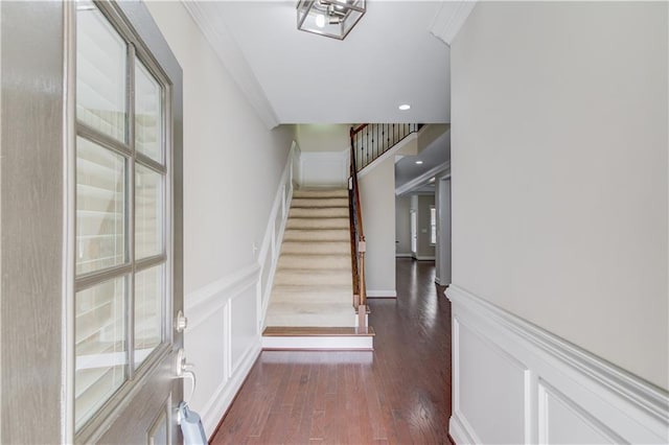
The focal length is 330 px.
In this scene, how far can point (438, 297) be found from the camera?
6.02 meters

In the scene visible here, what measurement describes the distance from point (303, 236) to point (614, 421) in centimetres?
449

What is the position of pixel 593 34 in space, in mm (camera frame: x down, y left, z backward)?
(-496, -684, -874)

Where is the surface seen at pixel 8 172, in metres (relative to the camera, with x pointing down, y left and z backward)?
(-0.07, 0.43, -0.43)

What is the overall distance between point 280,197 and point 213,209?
2727mm

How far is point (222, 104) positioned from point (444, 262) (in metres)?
5.82

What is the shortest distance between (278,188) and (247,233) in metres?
1.83

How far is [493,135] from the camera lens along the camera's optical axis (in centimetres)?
145

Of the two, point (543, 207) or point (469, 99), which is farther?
point (469, 99)

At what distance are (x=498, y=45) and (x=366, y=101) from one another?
177 cm

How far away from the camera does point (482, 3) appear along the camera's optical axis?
1.54 m

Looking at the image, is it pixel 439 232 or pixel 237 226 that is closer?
pixel 237 226

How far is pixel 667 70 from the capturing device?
0.67m

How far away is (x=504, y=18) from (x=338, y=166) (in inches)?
234

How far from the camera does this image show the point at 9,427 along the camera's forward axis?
0.43 meters

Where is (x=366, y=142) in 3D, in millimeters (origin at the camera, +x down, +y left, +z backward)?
(-1696, -676, -7008)

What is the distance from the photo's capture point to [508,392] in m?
1.32

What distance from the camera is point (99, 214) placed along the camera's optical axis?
2.52 feet

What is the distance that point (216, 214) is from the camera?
2.16 metres

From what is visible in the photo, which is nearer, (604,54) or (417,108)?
(604,54)

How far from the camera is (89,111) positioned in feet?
2.31

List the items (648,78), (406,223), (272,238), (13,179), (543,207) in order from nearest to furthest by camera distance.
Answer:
(13,179), (648,78), (543,207), (272,238), (406,223)

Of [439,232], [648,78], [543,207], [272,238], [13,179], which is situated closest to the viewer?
[13,179]
